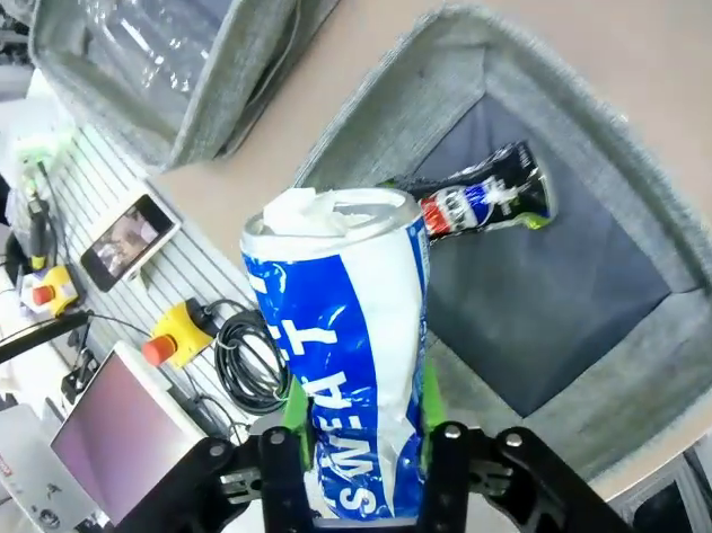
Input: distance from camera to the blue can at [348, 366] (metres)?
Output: 0.104 metres
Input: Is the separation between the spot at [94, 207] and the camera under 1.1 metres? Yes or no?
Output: yes
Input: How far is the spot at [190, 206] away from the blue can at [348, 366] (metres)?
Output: 0.324 metres
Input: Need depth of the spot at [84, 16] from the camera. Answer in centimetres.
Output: 32.3 centimetres
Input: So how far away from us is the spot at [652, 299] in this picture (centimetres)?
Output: 24.2 centimetres
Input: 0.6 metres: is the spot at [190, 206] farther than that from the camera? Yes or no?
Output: no
